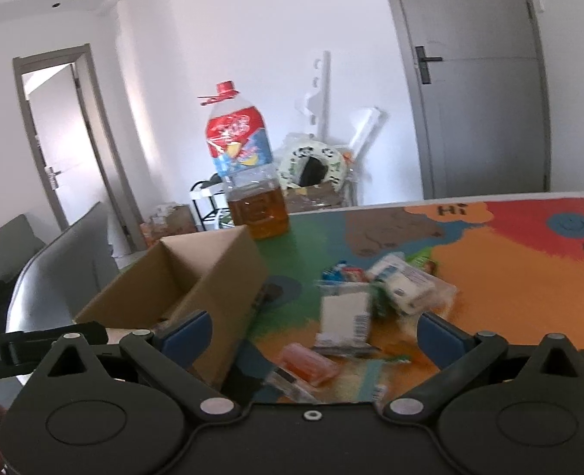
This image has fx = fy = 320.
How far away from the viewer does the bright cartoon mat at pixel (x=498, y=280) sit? About 0.325 meters from the camera.
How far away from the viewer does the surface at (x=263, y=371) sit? About 0.309 meters from the camera.
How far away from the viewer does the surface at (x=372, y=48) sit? About 1.604 meters from the camera.
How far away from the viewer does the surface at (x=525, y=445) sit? About 0.036 meters from the camera.
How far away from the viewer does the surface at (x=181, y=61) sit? About 2.062 meters from the camera.
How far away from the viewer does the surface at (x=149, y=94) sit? About 2.305 meters from the camera.
